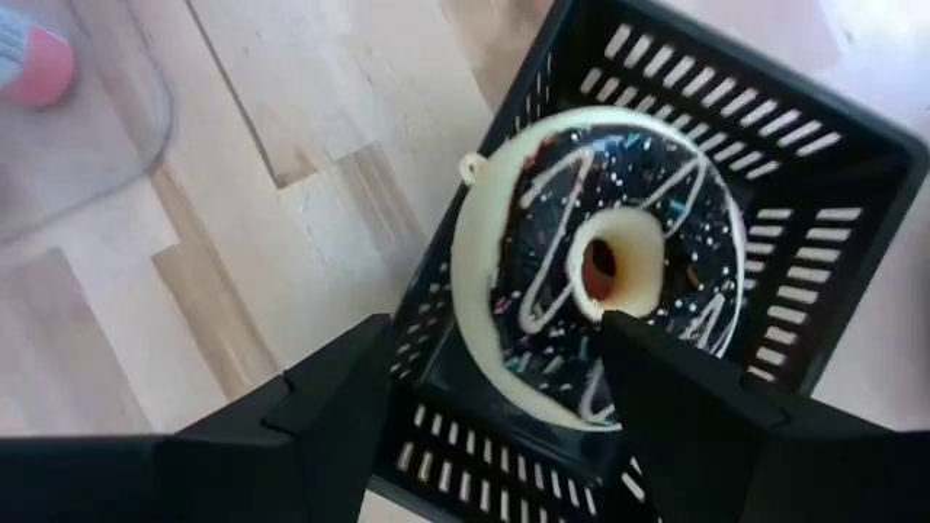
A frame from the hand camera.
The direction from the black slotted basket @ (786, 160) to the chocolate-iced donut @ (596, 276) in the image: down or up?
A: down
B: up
A: down
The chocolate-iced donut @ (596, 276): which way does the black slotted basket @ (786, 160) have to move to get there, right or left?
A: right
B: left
B: left
